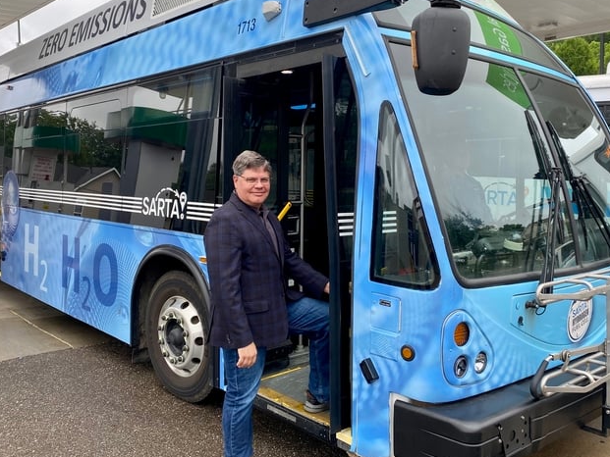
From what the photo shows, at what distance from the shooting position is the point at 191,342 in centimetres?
438

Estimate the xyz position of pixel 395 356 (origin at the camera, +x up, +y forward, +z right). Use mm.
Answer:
(-615, 2956, 433)

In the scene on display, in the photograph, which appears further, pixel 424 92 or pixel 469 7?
pixel 469 7

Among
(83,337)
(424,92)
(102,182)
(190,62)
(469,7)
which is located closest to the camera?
(424,92)

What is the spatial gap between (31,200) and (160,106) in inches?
114

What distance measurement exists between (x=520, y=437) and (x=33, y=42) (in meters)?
6.81

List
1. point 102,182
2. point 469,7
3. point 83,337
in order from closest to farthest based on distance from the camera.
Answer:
point 469,7 < point 102,182 < point 83,337

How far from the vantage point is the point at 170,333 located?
4.62 meters

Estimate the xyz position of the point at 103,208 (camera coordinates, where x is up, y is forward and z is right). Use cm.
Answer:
(18, 538, -180)

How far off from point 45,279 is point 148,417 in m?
2.78

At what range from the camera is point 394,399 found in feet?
9.75

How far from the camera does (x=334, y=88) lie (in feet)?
10.6

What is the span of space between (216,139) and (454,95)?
1.69 meters

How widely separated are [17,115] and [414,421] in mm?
6332

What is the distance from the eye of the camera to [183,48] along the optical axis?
4.49 m

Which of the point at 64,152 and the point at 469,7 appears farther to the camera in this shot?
the point at 64,152

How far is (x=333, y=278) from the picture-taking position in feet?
10.8

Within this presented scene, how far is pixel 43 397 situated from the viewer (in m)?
4.79

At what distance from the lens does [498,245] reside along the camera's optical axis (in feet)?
10.2

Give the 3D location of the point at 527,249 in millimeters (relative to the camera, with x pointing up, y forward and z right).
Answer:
(-110, 3231, 1168)

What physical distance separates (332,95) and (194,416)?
8.45 ft

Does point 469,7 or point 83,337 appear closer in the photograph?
point 469,7

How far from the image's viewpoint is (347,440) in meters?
3.18
